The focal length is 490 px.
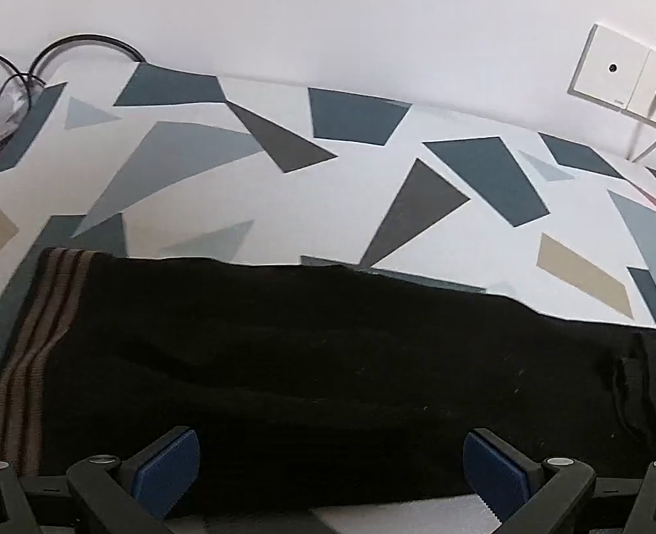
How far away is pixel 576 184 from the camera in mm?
446

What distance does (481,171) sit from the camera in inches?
16.46

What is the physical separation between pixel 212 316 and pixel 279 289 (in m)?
0.04

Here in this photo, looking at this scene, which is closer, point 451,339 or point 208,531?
point 208,531

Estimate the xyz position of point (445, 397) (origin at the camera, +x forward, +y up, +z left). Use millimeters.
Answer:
(228, -62, -57)

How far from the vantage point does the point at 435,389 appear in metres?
0.23

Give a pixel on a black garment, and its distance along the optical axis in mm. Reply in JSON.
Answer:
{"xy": [328, 369], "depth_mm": 227}

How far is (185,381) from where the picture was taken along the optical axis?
206mm

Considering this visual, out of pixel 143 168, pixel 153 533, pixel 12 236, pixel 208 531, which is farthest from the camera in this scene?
pixel 143 168

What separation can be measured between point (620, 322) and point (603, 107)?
332 millimetres

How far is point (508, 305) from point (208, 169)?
22.7cm

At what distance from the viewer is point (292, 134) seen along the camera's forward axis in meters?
0.40

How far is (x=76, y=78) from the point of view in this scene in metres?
0.43

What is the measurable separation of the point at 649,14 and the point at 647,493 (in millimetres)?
576

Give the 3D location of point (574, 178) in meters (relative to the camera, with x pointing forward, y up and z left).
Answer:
(0.455, 0.096, -0.250)

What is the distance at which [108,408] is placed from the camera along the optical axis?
0.597 ft

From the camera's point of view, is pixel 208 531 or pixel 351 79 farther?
pixel 351 79

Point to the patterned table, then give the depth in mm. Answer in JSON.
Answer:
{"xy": [355, 166], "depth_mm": 382}

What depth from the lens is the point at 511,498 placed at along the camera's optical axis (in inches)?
4.10
